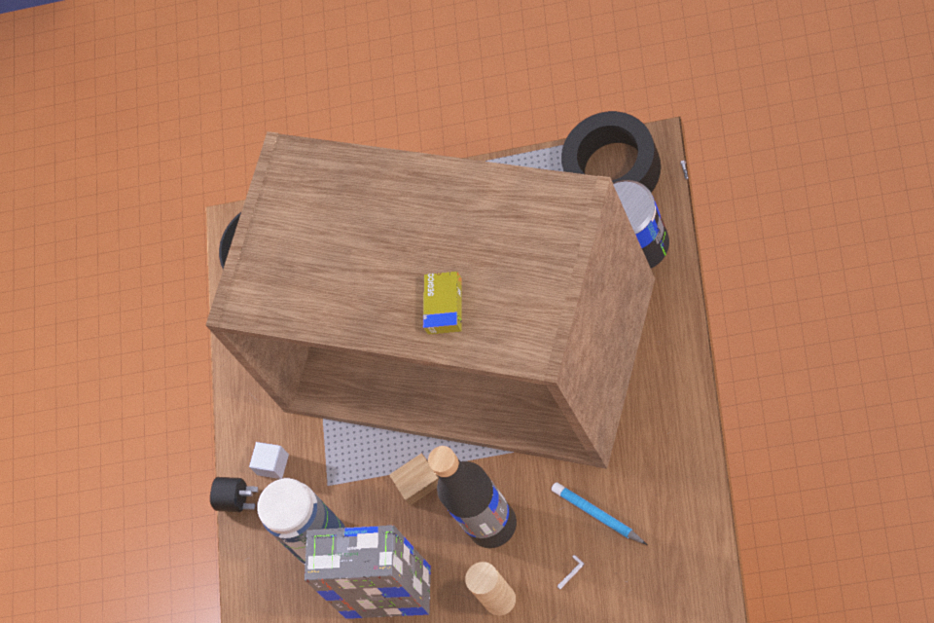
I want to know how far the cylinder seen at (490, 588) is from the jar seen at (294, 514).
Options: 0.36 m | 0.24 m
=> 0.24 m
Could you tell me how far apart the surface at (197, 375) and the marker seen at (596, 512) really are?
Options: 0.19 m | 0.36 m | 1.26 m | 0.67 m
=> 1.26 m
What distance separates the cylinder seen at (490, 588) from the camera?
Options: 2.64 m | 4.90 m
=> 2.64 m
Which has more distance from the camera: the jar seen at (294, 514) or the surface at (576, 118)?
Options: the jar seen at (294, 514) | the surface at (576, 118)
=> the surface at (576, 118)
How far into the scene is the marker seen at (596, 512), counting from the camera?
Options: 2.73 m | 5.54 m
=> 2.73 m
